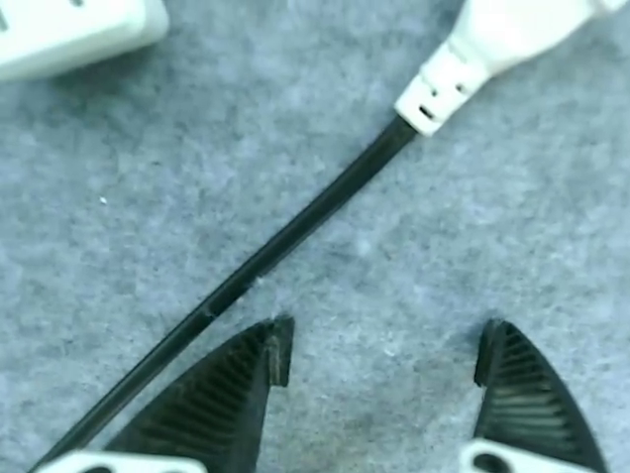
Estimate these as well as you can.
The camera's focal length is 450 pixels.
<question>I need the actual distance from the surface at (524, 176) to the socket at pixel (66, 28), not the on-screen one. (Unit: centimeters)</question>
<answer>Approx. 9.9 cm</answer>
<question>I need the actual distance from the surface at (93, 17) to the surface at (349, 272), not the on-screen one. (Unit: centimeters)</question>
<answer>Approx. 7.8 cm</answer>
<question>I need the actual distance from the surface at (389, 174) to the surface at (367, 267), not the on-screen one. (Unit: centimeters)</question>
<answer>Approx. 2.6 cm</answer>
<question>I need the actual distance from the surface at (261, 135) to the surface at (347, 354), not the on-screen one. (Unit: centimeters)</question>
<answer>Approx. 6.6 cm</answer>
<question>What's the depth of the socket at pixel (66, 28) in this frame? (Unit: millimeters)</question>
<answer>Approx. 79 mm</answer>
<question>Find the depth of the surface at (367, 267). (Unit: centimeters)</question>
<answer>Approx. 11.7 cm</answer>
